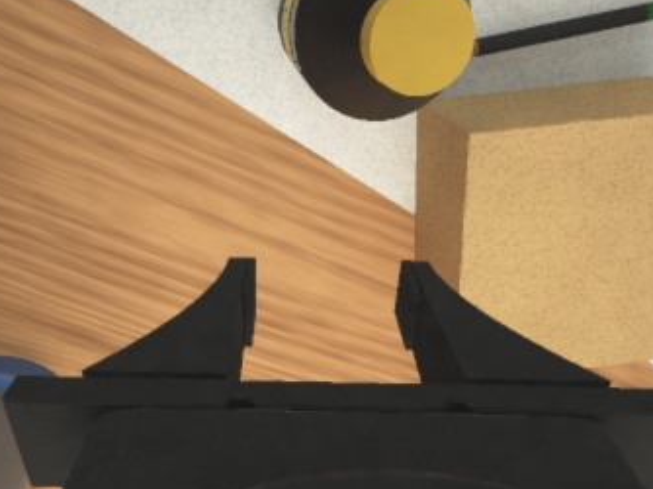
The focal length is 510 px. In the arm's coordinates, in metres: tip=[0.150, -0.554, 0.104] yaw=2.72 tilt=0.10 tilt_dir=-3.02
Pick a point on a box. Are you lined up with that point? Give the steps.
Box: pixel (585, 208)
Spot straight below the gripper: (280, 121)
Error right in the image ≈ 0.145 m
Error up in the image ≈ -0.025 m
Image right, in the arm's axes = (cos(yaw), sin(yaw)) = (cos(2.72), sin(2.72)) = (-0.912, 0.409)
Image up, in the arm's axes = (-sin(yaw), cos(yaw)) = (-0.409, -0.912)
Move = error right * image right + error up * image up = 0.145 * (-0.912, 0.409) + (-0.025) * (-0.409, -0.912) = (-0.122, 0.082) m
New position = tip + move = (0.150, -0.554) + (-0.122, 0.082) = (0.028, -0.472) m
Length of the move = sqrt((-0.122)^2 + 0.082^2) = 0.147 m
Lined up (within 0.02 m)? 0.147 >= 0.02, so no
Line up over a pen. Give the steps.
Pen: pixel (571, 28)
Spot straight below the gripper: (280, 121)
Error right in the image ≈ 0.159 m
Error up in the image ≈ 0.054 m
Image right, in the arm's axes = (cos(yaw), sin(yaw)) = (cos(2.72), sin(2.72)) = (-0.912, 0.409)
Image up, in the arm's axes = (-sin(yaw), cos(yaw)) = (-0.409, -0.912)
Move = error right * image right + error up * image up = 0.159 * (-0.912, 0.409) + 0.054 * (-0.409, -0.912) = (-0.167, 0.016) m
New position = tip + move = (0.150, -0.554) + (-0.167, 0.016) = (-0.017, -0.538) m
Length of the move = sqrt((-0.167)^2 + 0.016^2) = 0.168 m
Already lined up (within 0.02 m)? 0.168 >= 0.02, so no
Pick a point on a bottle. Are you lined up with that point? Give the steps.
Bottle: pixel (395, 30)
Spot straight below the gripper: (280, 121)
Error right in the image ≈ 0.022 m
Error up in the image ≈ 0.058 m
Image right, in the arm's axes = (cos(yaw), sin(yaw)) = (cos(2.72), sin(2.72)) = (-0.912, 0.409)
Image up, in the arm's axes = (-sin(yaw), cos(yaw)) = (-0.409, -0.912)
Move = error right * image right + error up * image up = 0.022 * (-0.912, 0.409) + 0.058 * (-0.409, -0.912) = (-0.044, -0.044) m
New position = tip + move = (0.150, -0.554) + (-0.044, -0.044) = (0.106, -0.598) m
Length of the move = sqrt((-0.044)^2 + (-0.044)^2) = 0.062 m
Lined up (within 0.02 m)? 0.062 >= 0.02, so no
